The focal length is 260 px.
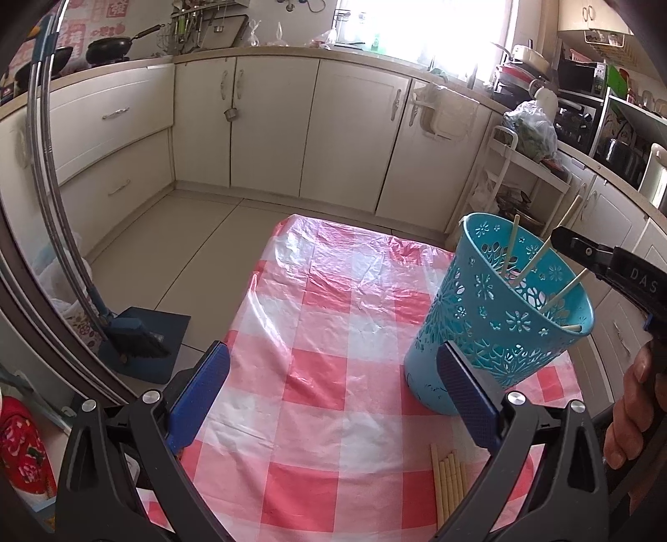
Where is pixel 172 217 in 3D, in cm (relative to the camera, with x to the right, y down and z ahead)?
(-77.0, -25.7, 105.3)

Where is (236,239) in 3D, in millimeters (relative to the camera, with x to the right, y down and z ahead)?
(-395, -128, 1008)

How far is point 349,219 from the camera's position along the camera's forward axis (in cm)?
124.0

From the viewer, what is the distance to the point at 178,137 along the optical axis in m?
1.01

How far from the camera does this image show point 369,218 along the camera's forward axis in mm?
1226

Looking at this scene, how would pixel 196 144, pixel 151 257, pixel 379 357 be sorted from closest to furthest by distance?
pixel 379 357 < pixel 151 257 < pixel 196 144

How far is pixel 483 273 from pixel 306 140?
1.06 meters

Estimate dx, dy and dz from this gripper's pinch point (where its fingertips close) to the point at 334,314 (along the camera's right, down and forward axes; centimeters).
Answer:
(0.3, 1.3, 15.0)

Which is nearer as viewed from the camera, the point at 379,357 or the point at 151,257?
the point at 379,357

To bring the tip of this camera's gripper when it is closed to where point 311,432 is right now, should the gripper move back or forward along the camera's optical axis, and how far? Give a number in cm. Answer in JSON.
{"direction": "forward", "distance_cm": 5.1}

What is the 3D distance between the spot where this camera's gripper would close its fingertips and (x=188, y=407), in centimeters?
8.0

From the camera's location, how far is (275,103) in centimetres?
90.0

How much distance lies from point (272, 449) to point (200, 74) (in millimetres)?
1330

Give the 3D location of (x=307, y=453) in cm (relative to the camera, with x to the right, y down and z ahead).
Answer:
(-1.9, 14.5, 16.6)

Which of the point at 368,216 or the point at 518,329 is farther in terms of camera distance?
the point at 368,216

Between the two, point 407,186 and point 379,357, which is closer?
point 379,357

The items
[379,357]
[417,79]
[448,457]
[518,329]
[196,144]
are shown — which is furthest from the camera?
[196,144]

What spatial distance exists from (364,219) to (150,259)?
98.9 cm

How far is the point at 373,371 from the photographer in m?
0.24

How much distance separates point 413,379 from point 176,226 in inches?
45.57

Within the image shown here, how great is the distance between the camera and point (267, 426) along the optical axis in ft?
0.58

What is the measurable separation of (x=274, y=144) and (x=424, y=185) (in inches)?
27.46

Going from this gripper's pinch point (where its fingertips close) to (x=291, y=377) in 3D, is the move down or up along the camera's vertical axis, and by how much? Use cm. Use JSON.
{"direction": "down", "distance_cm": 6.1}

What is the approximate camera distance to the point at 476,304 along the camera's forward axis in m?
0.14

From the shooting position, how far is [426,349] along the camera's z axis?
0.20m

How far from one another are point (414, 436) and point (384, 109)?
105.7 cm

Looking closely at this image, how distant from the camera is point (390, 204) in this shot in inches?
45.47
